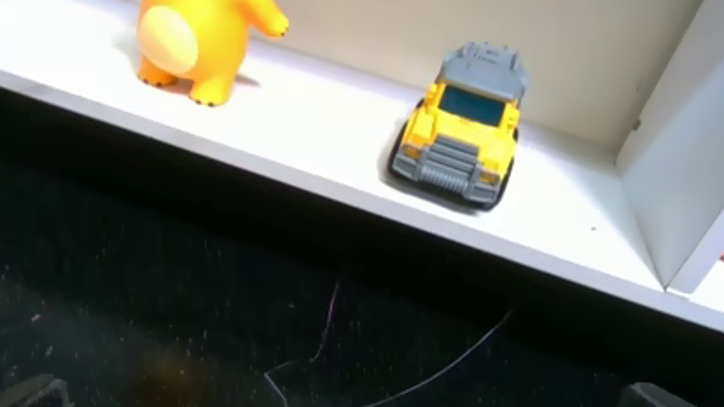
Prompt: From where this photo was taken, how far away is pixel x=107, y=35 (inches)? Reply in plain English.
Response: Approximately 16.0 inches.

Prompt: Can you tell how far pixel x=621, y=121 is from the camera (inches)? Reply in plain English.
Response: I'd estimate 17.2 inches.

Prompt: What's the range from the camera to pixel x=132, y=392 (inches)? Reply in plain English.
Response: Maybe 10.4 inches.

